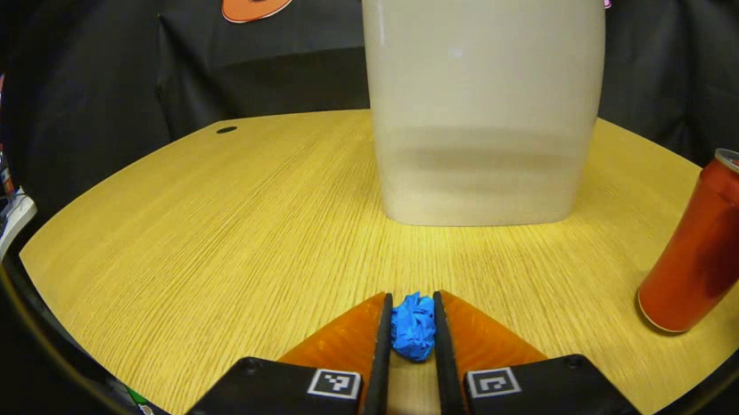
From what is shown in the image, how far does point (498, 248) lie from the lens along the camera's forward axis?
0.656 feet

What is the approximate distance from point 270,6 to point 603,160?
0.87m

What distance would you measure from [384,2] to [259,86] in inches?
25.99

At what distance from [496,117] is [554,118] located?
0.143 ft

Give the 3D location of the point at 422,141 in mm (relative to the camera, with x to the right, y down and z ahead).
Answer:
(37, -52, 190)

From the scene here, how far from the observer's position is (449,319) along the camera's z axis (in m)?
0.12

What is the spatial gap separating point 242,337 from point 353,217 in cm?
15.2

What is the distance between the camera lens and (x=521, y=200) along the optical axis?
0.672 ft

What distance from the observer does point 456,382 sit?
0.07 meters

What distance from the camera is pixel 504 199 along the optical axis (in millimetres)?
207

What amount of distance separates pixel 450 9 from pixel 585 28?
95 mm

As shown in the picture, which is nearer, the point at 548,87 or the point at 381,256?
the point at 548,87

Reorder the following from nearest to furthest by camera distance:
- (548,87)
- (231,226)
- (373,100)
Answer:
1. (548,87)
2. (373,100)
3. (231,226)

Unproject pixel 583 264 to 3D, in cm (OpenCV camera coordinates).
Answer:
(15.5, 5.4, 16.4)

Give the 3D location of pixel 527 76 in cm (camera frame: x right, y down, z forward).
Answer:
(9.9, -9.5, 14.3)

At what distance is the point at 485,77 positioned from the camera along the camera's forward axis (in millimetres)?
150

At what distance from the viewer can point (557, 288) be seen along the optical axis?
15.3 cm

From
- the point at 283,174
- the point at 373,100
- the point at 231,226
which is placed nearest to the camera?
the point at 373,100

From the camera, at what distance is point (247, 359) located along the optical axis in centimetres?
8.0

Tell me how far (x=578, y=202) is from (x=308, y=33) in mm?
714

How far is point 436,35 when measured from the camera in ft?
0.46

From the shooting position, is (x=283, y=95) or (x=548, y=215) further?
(x=283, y=95)

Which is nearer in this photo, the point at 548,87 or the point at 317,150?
the point at 548,87
